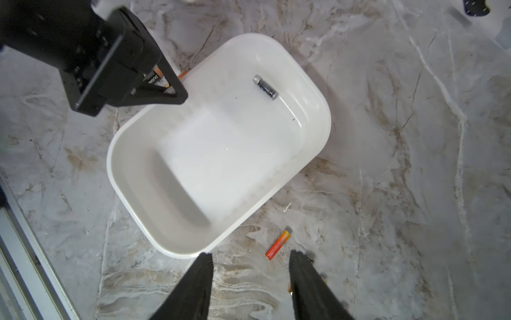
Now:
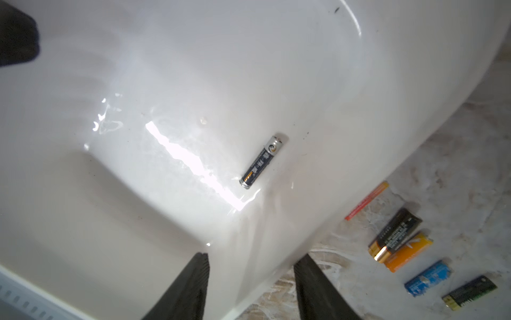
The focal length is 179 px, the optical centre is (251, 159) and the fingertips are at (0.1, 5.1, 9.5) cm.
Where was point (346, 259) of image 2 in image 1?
[275, 300]
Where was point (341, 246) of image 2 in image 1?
[270, 286]
